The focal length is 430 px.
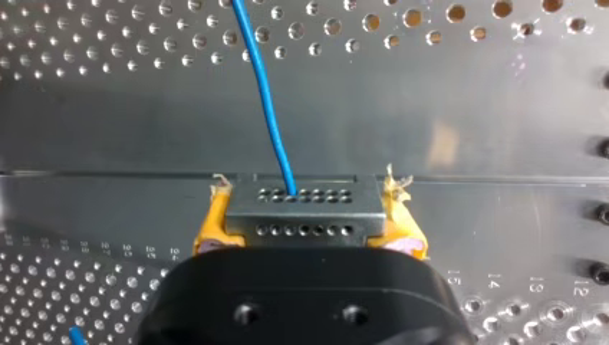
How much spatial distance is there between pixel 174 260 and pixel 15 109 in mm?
179

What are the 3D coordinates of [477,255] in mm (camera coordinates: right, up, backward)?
(98, -40, -247)

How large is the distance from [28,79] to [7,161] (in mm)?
77

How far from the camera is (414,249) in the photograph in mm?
119

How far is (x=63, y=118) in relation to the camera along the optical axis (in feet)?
1.087

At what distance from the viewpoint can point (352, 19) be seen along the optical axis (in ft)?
0.798

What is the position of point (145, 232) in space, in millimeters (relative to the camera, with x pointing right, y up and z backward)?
(-122, -36, -329)

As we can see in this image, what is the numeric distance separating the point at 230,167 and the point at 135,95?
0.086 metres

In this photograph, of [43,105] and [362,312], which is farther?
[43,105]

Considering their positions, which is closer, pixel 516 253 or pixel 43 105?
pixel 516 253

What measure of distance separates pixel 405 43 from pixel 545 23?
0.219ft

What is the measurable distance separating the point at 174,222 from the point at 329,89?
0.152 metres

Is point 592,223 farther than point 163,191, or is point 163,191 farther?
point 163,191

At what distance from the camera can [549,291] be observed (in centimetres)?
23.8

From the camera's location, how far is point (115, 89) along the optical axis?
0.309 meters

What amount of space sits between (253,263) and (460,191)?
0.606 feet

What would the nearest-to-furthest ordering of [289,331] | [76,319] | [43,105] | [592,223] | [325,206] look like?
[289,331] < [325,206] < [592,223] < [43,105] < [76,319]

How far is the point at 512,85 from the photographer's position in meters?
0.222

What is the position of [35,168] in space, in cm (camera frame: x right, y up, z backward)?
(-22.0, 1.3, -35.3)

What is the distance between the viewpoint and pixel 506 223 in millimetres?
238

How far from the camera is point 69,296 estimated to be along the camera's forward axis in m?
0.373

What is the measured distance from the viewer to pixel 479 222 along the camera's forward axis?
0.797 feet

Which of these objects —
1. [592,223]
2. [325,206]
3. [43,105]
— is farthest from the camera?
[43,105]
